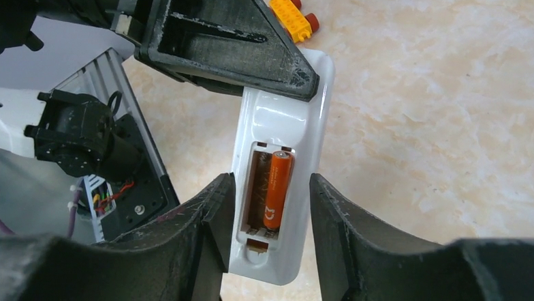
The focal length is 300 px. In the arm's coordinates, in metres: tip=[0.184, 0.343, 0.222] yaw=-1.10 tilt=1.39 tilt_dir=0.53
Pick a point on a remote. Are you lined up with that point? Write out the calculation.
Remote: pixel (312, 124)
Where the gripper would land if lowered vertically: (272, 182)
Error right in the picture ≈ 0.023 m
Error up in the picture ≈ 0.028 m
Picture right, in the arm's axes = (cos(yaw), sin(yaw)) = (cos(-1.10), sin(-1.10)) = (0.454, -0.891)
Picture up, in the arm's axes = (-sin(yaw), cos(yaw)) = (0.891, 0.454)
Move = error right · picture right + error up · picture up = 0.023 · (0.454, -0.891) + 0.028 · (0.891, 0.454) = (0.035, -0.008) m
New position = tip + move = (0.184, 0.343) + (0.035, -0.008) = (0.219, 0.335) m
Length of the move = √(0.035² + (-0.008)²) = 0.036 m
Lined up (within 0.02 m)? 0.036 ≥ 0.02, so no
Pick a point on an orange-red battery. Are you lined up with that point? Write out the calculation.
Orange-red battery: pixel (277, 188)
Where the gripper would land if lowered vertically: (272, 182)
Error right in the picture ≈ 0.002 m
Error up in the picture ≈ -0.003 m
Picture right, in the arm's axes = (cos(yaw), sin(yaw)) = (cos(-1.10), sin(-1.10)) = (0.454, -0.891)
Picture up, in the arm's axes = (-sin(yaw), cos(yaw)) = (0.891, 0.454)
Move = error right · picture right + error up · picture up = 0.002 · (0.454, -0.891) + (-0.003) · (0.891, 0.454) = (-0.002, -0.003) m
New position = tip + move = (0.184, 0.343) + (-0.002, -0.003) = (0.182, 0.340) m
Length of the move = √((-0.002)² + (-0.003)²) = 0.004 m
Lined up (within 0.02 m)? 0.004 < 0.02, so yes
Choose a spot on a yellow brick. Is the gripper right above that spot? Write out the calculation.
Yellow brick: pixel (293, 14)
Where the gripper would land if lowered vertically: (272, 182)
Error right in the picture ≈ -0.020 m (measured parallel to the ground, though from here the point appears right of the landing spot)
Error up in the picture ≈ 0.337 m
Picture right, in the arm's axes = (cos(yaw), sin(yaw)) = (cos(-1.10), sin(-1.10)) = (0.454, -0.891)
Picture up, in the arm's axes = (-sin(yaw), cos(yaw)) = (0.891, 0.454)
Move = error right · picture right + error up · picture up = -0.020 · (0.454, -0.891) + 0.337 · (0.891, 0.454) = (0.291, 0.171) m
New position = tip + move = (0.184, 0.343) + (0.291, 0.171) = (0.475, 0.514) m
Length of the move = √(0.291² + 0.171²) = 0.338 m
Lined up (within 0.02 m)? 0.338 ≥ 0.02, so no
